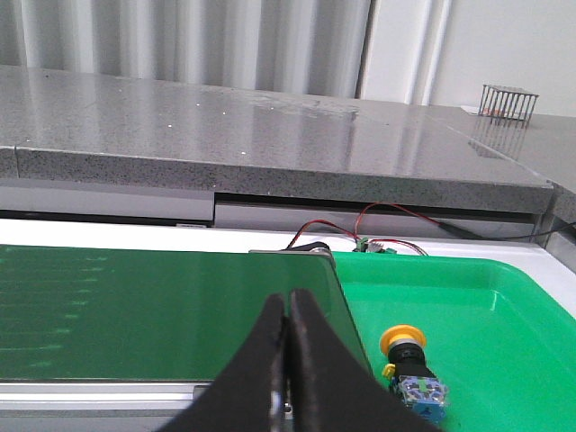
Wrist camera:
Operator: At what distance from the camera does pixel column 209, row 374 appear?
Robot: 26.7 centimeters
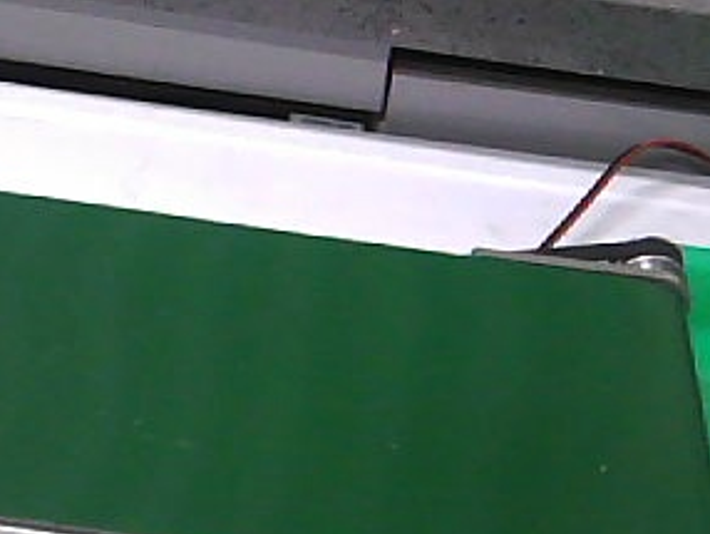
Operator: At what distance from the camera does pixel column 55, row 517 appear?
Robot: 33.7 centimeters
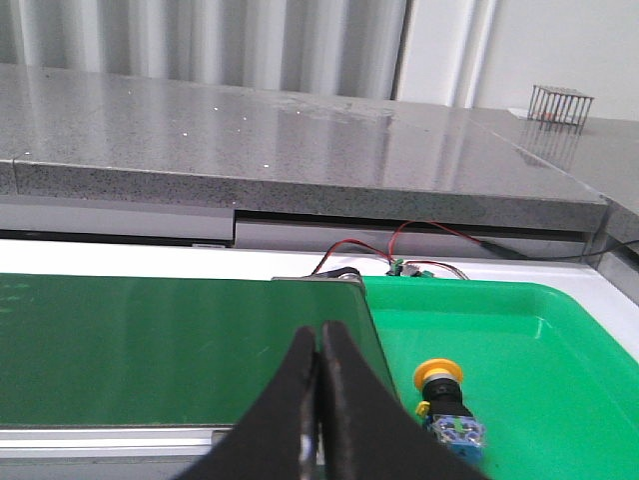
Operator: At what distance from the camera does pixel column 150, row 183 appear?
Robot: 50.2 centimeters
